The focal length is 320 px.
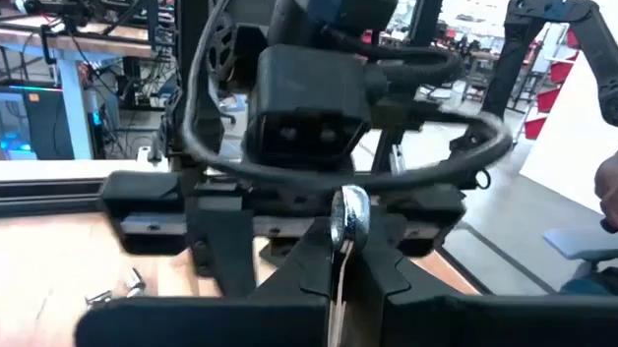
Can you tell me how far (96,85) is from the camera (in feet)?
6.508

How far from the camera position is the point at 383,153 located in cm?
61.0

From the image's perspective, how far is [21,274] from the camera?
34.9 centimetres

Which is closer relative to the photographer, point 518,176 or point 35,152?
point 35,152

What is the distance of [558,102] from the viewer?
2.878 metres

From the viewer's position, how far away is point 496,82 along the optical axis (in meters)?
0.654

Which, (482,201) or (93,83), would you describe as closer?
(93,83)

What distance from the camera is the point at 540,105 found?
10.937 ft

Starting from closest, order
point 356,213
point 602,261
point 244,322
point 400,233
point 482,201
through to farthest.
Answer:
point 244,322, point 356,213, point 400,233, point 602,261, point 482,201

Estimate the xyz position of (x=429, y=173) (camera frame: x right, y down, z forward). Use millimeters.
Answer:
(43, 0, 114)

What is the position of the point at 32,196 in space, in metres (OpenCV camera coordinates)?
(-0.397, 0.033, 0.454)

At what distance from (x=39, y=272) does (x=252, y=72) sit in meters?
0.339

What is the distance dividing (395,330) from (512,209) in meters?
2.823

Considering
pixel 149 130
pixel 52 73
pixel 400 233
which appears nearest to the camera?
pixel 400 233

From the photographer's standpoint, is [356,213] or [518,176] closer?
[356,213]

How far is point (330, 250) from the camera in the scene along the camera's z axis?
80 mm

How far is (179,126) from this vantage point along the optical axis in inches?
17.28

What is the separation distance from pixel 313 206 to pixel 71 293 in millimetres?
327

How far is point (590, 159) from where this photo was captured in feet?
8.562

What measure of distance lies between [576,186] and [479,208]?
1098 millimetres

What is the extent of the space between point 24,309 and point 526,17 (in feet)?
2.738

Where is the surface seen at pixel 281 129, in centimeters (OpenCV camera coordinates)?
(-1.2, -1.9, 13.6)

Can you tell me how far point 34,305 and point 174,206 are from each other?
299mm
